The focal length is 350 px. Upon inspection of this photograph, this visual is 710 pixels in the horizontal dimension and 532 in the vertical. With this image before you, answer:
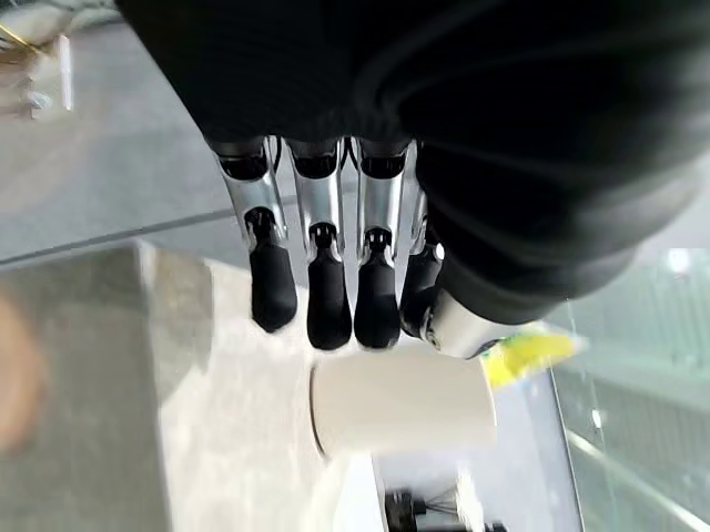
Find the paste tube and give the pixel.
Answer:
(533, 353)

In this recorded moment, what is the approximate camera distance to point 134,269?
99 millimetres

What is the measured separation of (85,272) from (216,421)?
0.066m

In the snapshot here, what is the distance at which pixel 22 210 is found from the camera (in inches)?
23.90

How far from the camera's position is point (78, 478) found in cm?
10.0

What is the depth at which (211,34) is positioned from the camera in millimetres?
58

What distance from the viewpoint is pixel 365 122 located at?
75 mm

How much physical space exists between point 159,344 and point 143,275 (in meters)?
0.021

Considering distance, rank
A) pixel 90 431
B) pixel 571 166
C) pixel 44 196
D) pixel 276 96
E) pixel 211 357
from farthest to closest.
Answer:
1. pixel 44 196
2. pixel 211 357
3. pixel 90 431
4. pixel 276 96
5. pixel 571 166

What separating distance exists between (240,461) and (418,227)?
11.7cm

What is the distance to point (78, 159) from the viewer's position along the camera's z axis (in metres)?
0.604

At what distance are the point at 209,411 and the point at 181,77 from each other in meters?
0.104

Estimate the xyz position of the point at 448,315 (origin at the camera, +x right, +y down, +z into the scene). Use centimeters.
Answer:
(2.5, 0.8, 10.1)

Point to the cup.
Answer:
(399,411)

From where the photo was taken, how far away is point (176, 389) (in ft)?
0.359

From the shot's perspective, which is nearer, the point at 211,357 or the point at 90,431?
the point at 90,431

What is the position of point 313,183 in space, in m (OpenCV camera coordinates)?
(-0.018, -0.038, 0.128)

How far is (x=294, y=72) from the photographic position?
63 mm

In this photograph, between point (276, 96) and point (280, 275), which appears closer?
point (276, 96)
